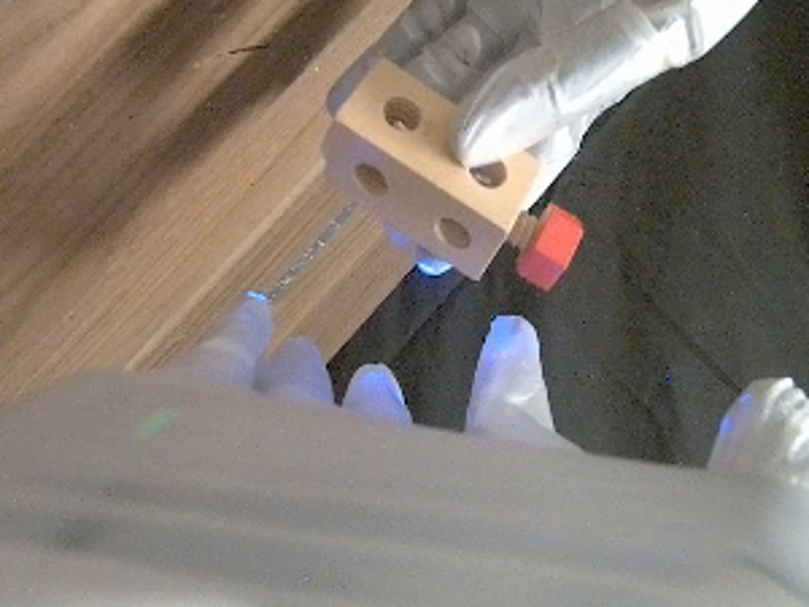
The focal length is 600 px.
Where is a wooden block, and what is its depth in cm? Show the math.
Location: (454, 206)
Opposite edges: (339, 110), (512, 225)
Span in pixels = sqrt((512 - 339)**2 + (225 - 110)**2) = 208 px
Real span ~ 6.8 cm
Distance from the camera = focal length * real span / span in pixels = 600 * 6.8 / 208 = 19.6 cm
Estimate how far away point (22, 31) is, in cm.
17.3
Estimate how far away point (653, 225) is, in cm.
72.6
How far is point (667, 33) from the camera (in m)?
0.190
